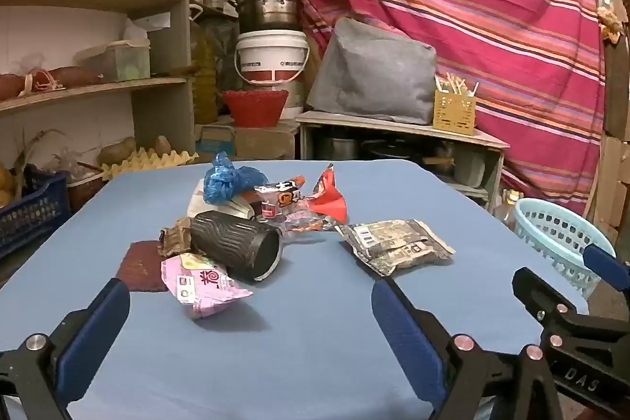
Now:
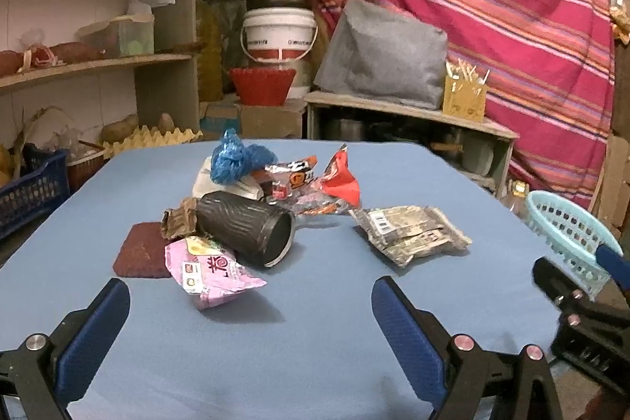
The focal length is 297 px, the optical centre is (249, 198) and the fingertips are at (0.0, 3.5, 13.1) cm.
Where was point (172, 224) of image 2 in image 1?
[167, 242]
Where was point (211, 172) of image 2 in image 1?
[204, 193]
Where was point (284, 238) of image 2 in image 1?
[272, 254]
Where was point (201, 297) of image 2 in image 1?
[194, 306]
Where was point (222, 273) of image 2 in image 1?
[214, 285]
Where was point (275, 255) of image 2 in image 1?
[265, 270]
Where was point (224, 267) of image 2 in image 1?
[215, 280]
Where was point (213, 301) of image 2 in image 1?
[205, 311]
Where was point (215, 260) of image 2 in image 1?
[207, 274]
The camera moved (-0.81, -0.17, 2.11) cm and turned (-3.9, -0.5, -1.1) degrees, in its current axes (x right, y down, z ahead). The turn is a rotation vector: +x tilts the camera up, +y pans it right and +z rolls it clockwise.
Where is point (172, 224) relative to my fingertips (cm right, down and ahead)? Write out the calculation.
Same point in image 1: (167, 242)
Lens distortion: small
Corrected for the turn = (167, 242) rotated by (3.9, 0.5, 1.1) degrees = (170, 220)
Parallax in y = 220 - 224 = -4 px, too small to triangulate
Estimated depth ≈ 29.4 cm
Right of the camera ≈ -7.8 cm
Down from the camera ≈ 2.7 cm
From the fingertips = (right, down, depth) - fingertips = (-7.8, 2.7, 29.4) - (0.0, 3.5, 13.1) = (-7.8, -0.8, 16.3) cm
Between the fingers? no
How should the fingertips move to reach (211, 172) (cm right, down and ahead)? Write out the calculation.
Same point in image 1: (204, 193)
Lens distortion: small
Corrected for the turn = (204, 193) rotated by (3.9, 0.5, 1.1) degrees = (207, 172)
Parallax in x = 207 - 211 = -4 px, too small to triangulate
Estimated depth ≈ 32.0 cm
Right of the camera = (x - centre x) × depth / focal length = (211 - 249) × 32.0 / 297 = -4.1 cm
Down from the camera = (y - centre y) × depth / focal length = (172 - 198) × 32.0 / 297 = -2.8 cm
From the fingertips = (right, down, depth) - fingertips = (-4.1, -2.8, 32.0) - (0.0, 3.5, 13.1) = (-4.1, -6.3, 18.9) cm
Between the fingers? no
